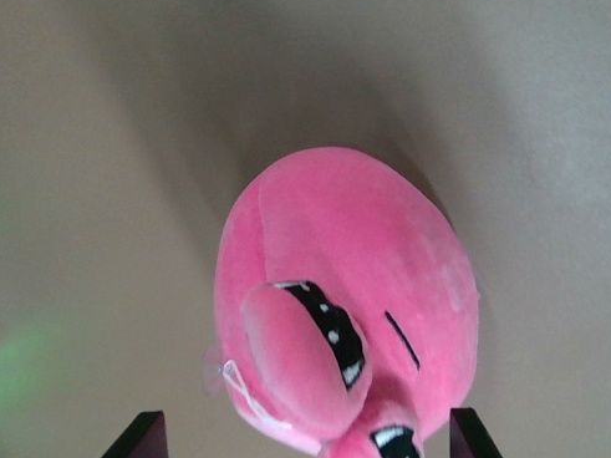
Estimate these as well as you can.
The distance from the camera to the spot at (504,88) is 11.3in.
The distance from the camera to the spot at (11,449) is 21.5in.
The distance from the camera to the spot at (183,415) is 17.4in.
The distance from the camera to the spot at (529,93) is 11.1in.
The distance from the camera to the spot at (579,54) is 10.5in.
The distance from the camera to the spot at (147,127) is 15.0in.
